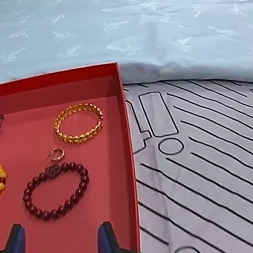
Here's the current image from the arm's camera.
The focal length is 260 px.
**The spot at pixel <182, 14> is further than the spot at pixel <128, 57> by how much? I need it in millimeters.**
107 millimeters

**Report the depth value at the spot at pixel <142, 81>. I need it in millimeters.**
346 millimeters

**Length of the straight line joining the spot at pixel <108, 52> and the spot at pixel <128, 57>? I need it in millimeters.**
34 millimeters

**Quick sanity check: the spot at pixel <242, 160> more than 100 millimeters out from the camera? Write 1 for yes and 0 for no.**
1

